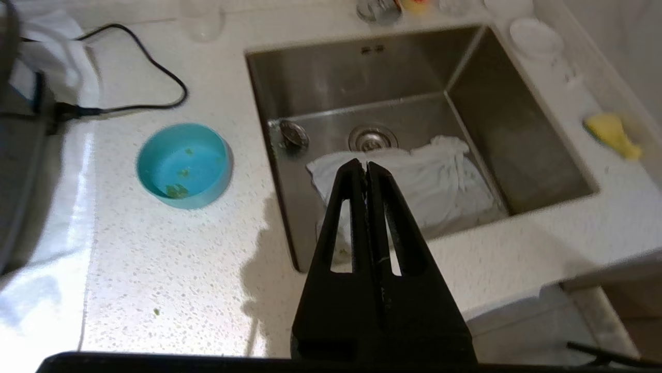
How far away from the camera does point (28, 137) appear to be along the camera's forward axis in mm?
413

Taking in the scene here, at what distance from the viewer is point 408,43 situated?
0.68 meters

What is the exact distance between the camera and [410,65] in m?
0.74

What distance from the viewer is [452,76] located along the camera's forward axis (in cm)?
81.0

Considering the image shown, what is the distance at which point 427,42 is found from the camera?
69.1 centimetres

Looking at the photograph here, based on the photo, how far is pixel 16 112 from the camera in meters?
0.40

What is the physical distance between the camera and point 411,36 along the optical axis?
666mm

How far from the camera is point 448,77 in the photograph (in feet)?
2.65

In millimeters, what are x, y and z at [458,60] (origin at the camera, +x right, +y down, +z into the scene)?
(292, -292, 763)

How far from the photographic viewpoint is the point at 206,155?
1.627ft
